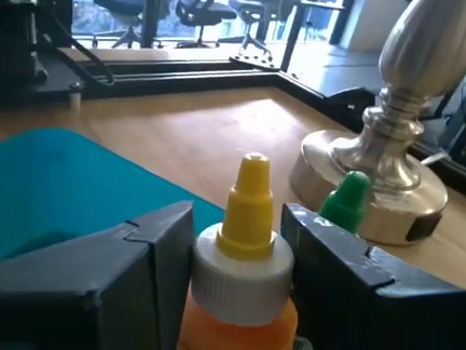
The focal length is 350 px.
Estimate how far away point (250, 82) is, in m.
0.52
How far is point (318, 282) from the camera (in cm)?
7.9
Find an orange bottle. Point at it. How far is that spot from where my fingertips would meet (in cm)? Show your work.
Where the fingertips would meet: at (244, 215), depth ≈ 10.9 cm
Orange bottle: at (241, 286), depth ≈ 8.3 cm
Ahead = object depth − fingertip depth = 8.3 − 10.9 = -2.6 cm
Right of the fingertips ≈ -0.3 cm
Down from the fingertips ≈ 1.2 cm
Distance = √(ahead² + right² + down²) = √((-2.6)² + (-0.3)² + 1.2²) = 2.9 cm
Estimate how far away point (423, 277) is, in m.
0.06
